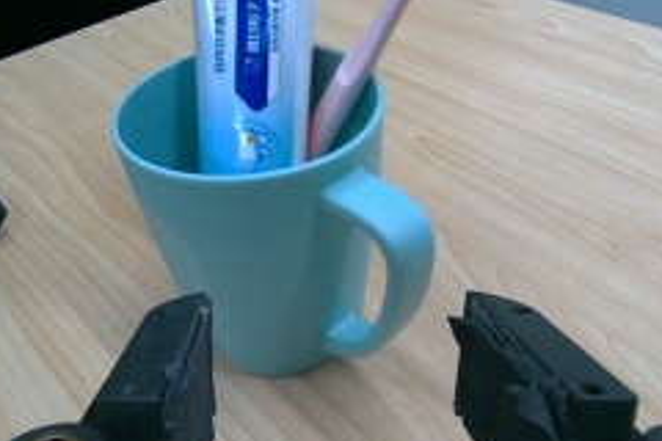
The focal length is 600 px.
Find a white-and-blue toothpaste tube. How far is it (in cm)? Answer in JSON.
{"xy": [252, 9], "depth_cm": 18.0}
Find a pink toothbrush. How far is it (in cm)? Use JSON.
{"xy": [357, 64], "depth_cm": 18.9}
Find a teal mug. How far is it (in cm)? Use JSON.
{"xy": [263, 235], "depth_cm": 17.6}
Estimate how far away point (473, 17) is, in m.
0.446
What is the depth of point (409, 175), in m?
0.323
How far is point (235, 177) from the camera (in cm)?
16.2
